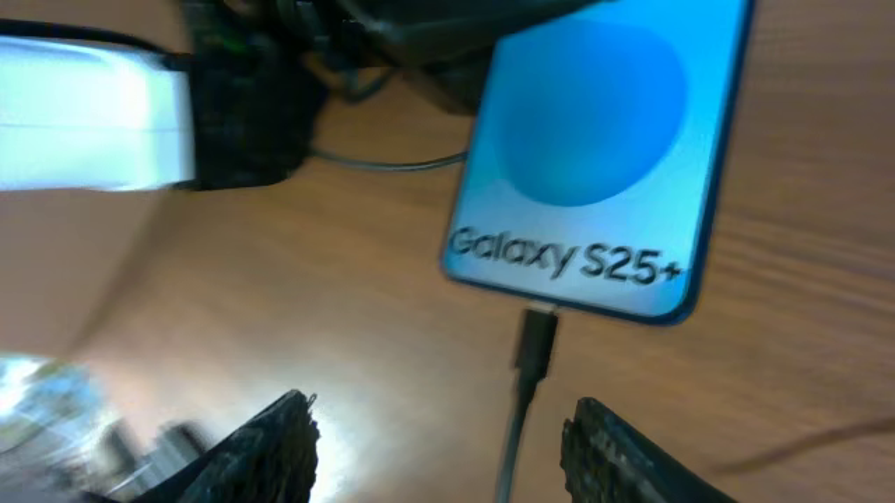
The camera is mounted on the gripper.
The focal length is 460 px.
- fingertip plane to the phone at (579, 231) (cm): 4.3
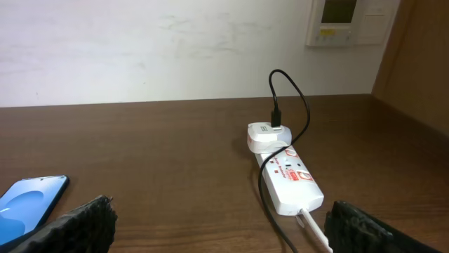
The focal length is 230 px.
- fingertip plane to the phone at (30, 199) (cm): 16.2
